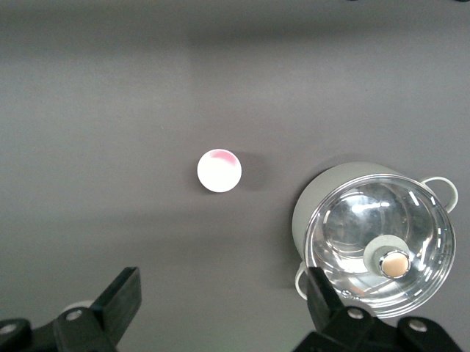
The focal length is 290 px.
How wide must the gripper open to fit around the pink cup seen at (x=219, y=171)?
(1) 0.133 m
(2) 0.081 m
(2) 0.081 m
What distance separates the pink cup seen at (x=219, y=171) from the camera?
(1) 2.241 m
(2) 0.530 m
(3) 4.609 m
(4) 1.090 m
(2) 0.530 m
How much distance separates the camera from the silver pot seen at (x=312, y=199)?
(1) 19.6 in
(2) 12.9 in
(1) 19.6 in
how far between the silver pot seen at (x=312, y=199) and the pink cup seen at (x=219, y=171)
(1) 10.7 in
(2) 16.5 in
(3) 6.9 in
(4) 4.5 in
(3) 6.9 in
